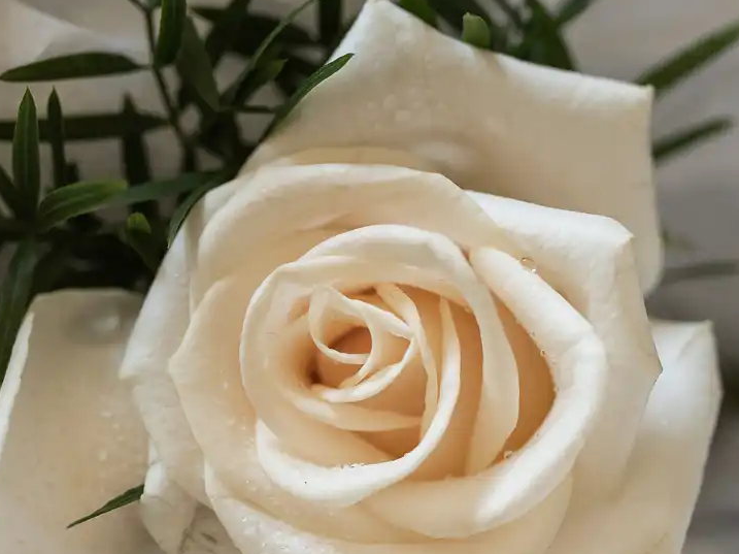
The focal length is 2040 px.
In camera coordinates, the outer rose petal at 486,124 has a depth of 8.3 inches.
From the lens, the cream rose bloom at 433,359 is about 7.9 inches away.
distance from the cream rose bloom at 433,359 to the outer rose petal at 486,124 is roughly 1.1 inches
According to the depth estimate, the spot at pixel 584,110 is 8.3 inches from the camera.
